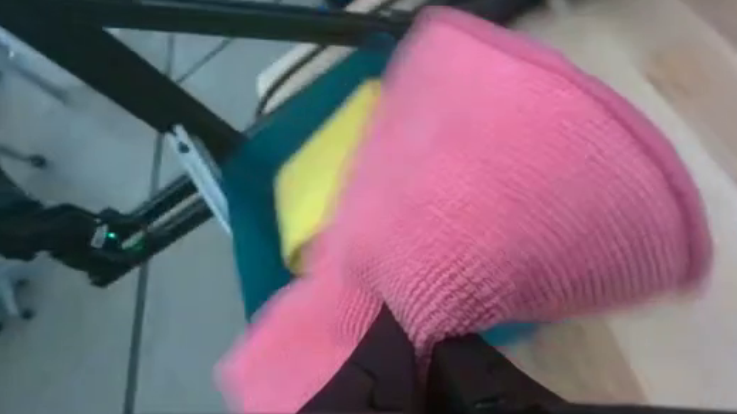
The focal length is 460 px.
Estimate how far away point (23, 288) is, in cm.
293.3
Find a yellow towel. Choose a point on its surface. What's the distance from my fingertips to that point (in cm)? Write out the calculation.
Where the fingertips would meet: at (404, 319), depth ≈ 10.9 cm
Yellow towel: at (308, 179), depth ≈ 37.9 cm
Forward = object depth - fingertip depth = 37.9 - 10.9 = 27.0 cm
Right of the fingertips ≈ -5.2 cm
Down from the fingertips ≈ -6.9 cm
Distance = √(forward² + right² + down²) = √(27.0² + (-5.2)² + (-6.9)²) = 28.3 cm
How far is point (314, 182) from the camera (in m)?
0.371
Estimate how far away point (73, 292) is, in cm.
251.6
